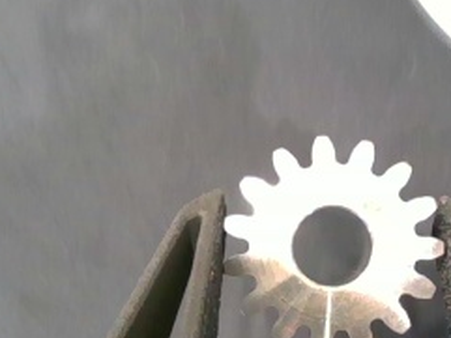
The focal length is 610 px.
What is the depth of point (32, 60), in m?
0.195
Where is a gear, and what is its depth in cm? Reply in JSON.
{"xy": [330, 309], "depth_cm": 11.2}
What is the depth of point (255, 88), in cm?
19.0
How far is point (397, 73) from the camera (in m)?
0.188
